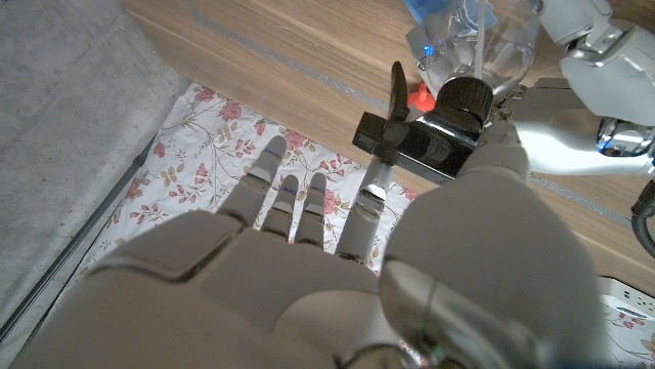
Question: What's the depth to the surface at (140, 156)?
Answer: 0.635 metres

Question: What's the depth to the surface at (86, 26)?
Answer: 0.462 metres

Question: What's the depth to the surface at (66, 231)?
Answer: 0.582 metres

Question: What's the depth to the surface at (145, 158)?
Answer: 0.641 metres

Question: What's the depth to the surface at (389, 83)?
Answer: 0.364 metres

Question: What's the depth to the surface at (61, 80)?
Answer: 0.461 metres

